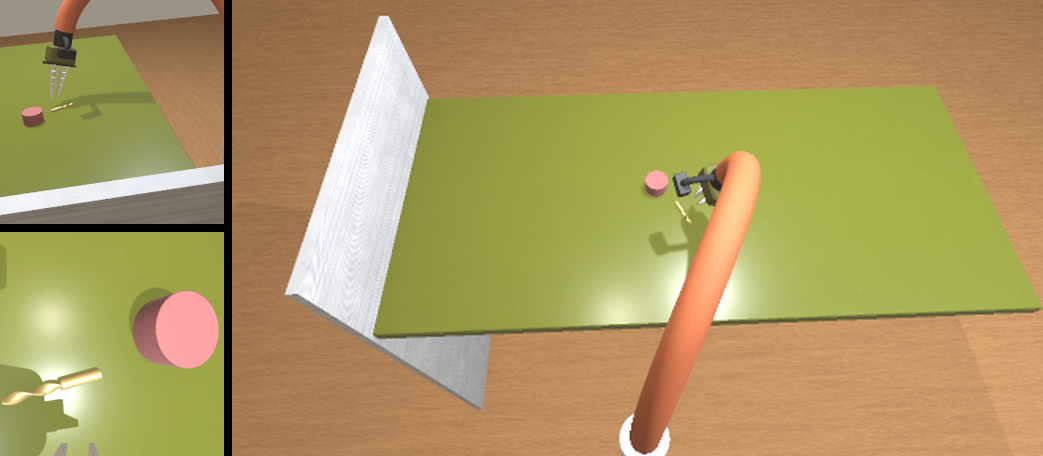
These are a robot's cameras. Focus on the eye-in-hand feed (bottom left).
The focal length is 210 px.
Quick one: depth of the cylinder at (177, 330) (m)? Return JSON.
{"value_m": 0.15}
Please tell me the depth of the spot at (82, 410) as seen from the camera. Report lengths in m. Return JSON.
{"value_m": 0.15}
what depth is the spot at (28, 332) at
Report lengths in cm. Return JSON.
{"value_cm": 14}
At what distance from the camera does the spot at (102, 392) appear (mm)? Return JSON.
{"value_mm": 158}
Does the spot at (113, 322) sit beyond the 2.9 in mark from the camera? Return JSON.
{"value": true}
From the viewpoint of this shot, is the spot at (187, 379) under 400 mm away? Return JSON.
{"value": true}
